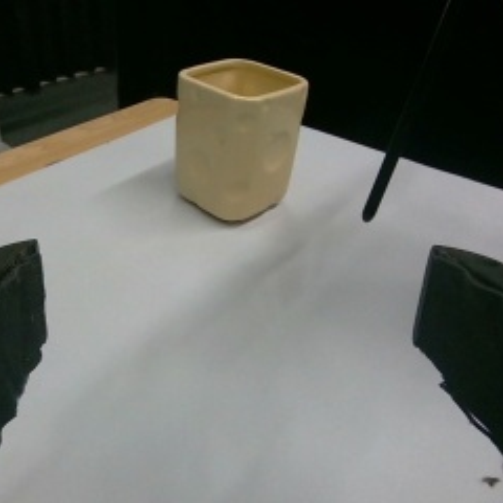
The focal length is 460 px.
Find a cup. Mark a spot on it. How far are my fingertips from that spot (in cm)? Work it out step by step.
Where the fingertips would meet: at (227, 282), depth ≈ 11.4 cm
Cup: at (214, 179), depth ≈ 36.8 cm
Ahead = object depth - fingertip depth = 36.8 - 11.4 = 25.4 cm
Right of the fingertips ≈ 1.1 cm
Down from the fingertips ≈ -6.6 cm
Total distance = √(ahead² + right² + down²) = √(25.4² + 1.1² + (-6.6)²) = 26.3 cm
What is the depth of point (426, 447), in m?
0.238
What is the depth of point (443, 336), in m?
0.083
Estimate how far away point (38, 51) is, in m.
2.243
